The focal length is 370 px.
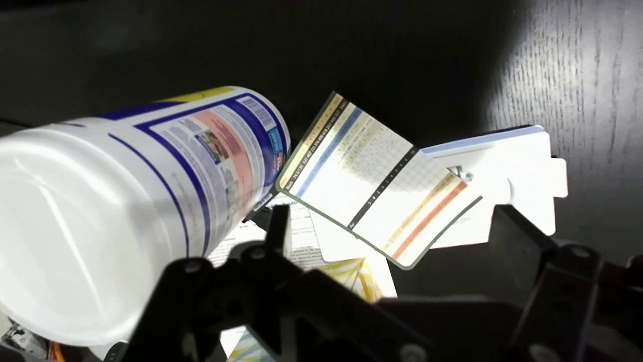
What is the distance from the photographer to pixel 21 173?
145 mm

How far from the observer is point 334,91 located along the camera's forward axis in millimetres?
322

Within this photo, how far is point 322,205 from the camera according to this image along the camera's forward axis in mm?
353

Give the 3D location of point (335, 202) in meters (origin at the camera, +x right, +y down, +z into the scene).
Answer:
(0.011, 0.019, 0.350)

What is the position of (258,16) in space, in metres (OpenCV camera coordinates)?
(-0.055, -0.141, 0.313)

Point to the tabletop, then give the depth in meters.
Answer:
(577, 82), 0.281 meters

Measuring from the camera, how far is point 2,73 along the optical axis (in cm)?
38.4

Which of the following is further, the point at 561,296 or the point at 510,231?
the point at 510,231

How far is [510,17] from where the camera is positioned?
275mm

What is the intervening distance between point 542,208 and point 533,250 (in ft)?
0.72

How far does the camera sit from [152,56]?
34.5cm

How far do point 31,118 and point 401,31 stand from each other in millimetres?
391

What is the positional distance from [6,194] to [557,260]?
0.21m

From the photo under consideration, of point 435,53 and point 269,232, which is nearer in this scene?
point 269,232

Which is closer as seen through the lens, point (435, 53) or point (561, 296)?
point (561, 296)

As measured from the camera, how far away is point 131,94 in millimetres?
363

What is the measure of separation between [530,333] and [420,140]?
26.1 centimetres

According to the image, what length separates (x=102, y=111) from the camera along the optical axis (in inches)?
14.72
